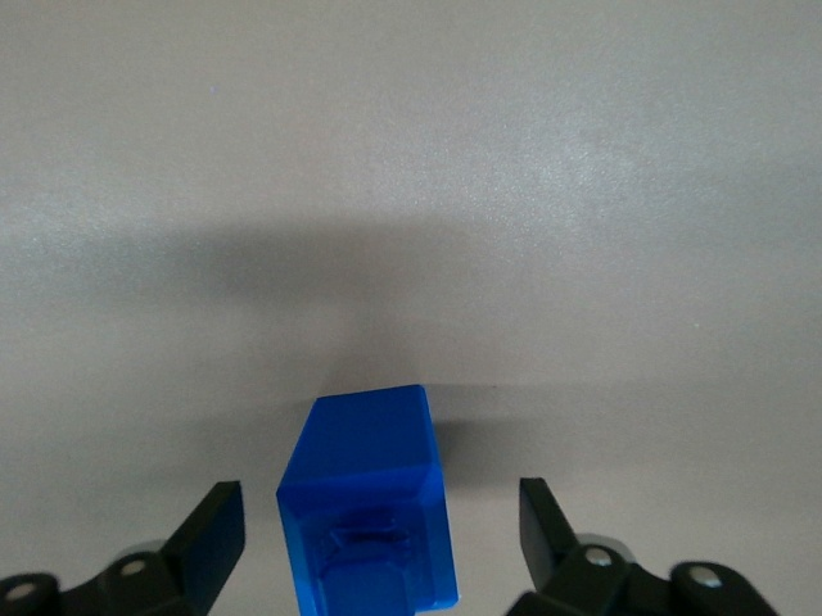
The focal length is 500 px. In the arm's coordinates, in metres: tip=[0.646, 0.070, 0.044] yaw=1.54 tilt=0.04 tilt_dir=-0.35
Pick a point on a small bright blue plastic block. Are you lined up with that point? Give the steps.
Small bright blue plastic block: pixel (361, 494)
Where the gripper would land: (385, 478)
Error right in the image: about -0.005 m
Error up in the image: about 0.005 m (as if seen from straight overhead; perspective puts the point's pixel below the landing spot)
Image right, in the arm's axes = (cos(yaw), sin(yaw)) = (cos(1.54), sin(1.54)) = (0.031, 1.000)
Image up, in the arm's axes = (-sin(yaw), cos(yaw)) = (-1.000, 0.031)
Move = error right * image right + error up * image up = -0.005 * (0.031, 1.000) + 0.005 * (-1.000, 0.031) = (-0.005, -0.005) m
Target = tip + move = (0.646, 0.070) + (-0.005, -0.005) = (0.641, 0.065) m
Distance to move = sqrt((-0.005)^2 + (-0.005)^2) = 0.007 m
Lined up (within 0.02 m)? 0.007 < 0.02, so yes
